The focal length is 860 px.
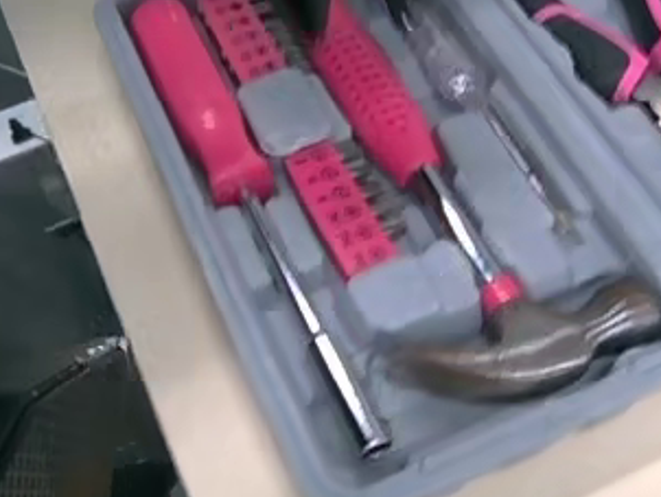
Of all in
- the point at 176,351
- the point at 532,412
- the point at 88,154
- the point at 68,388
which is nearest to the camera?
the point at 68,388

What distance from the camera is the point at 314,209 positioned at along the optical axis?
252mm

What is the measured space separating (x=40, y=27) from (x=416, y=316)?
0.592ft

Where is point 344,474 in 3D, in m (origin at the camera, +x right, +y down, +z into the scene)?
(0.003, 0.057, 0.217)

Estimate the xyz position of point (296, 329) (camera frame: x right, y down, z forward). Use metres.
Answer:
(-0.010, 0.022, 0.238)

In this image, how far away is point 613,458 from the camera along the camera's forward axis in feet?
0.745

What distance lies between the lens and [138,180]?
0.903 feet

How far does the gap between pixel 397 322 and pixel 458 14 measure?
120 millimetres

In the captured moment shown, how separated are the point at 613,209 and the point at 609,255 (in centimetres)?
1.4

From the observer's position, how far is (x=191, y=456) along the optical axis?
0.226 m

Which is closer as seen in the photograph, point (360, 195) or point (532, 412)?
point (532, 412)

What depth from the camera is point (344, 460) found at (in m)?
0.220

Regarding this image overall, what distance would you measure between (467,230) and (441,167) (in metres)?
0.026

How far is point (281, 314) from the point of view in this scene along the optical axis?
0.240 m

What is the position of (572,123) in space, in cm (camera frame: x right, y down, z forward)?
(7.5, -3.9, 26.6)

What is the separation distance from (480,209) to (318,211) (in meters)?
0.048

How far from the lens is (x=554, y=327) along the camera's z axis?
0.231 metres

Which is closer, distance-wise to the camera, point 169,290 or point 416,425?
point 416,425

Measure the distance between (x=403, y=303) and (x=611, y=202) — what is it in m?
0.070

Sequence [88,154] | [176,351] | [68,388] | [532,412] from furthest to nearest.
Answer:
[88,154]
[176,351]
[532,412]
[68,388]

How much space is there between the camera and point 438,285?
23.9 centimetres

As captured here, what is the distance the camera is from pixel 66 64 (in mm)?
303

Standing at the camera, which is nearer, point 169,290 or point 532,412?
point 532,412
